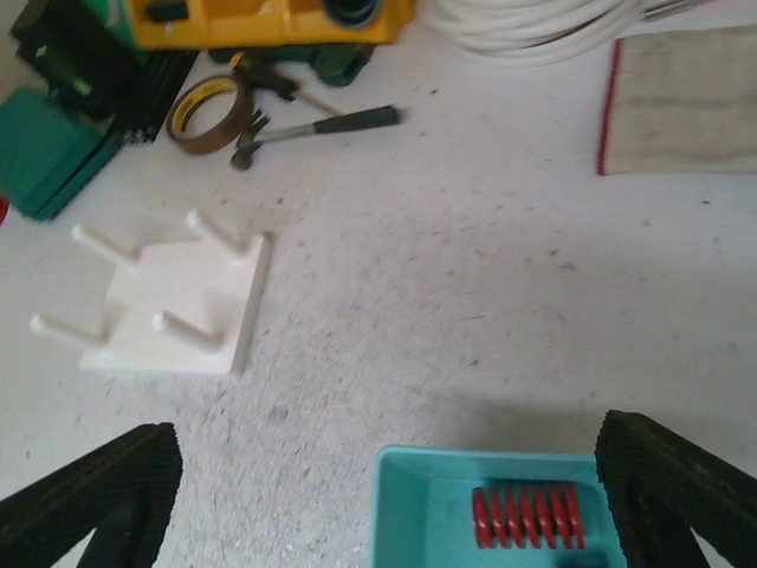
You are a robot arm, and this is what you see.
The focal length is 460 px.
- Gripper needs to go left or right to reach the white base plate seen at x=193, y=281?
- left
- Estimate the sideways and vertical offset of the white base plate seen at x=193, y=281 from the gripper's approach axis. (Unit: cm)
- left: 16.5 centimeters; down: 10.7 centimeters
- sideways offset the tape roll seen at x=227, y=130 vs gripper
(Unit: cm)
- left: 15.8 centimeters
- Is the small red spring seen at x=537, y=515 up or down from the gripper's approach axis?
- down
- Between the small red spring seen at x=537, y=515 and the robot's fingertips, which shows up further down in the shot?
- the small red spring seen at x=537, y=515
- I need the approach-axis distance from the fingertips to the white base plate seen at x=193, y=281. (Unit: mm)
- approximately 284 millimeters
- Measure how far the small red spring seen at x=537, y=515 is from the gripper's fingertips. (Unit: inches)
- approximately 6.6 inches
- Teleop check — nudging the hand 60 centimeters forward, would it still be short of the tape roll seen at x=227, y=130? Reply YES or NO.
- NO
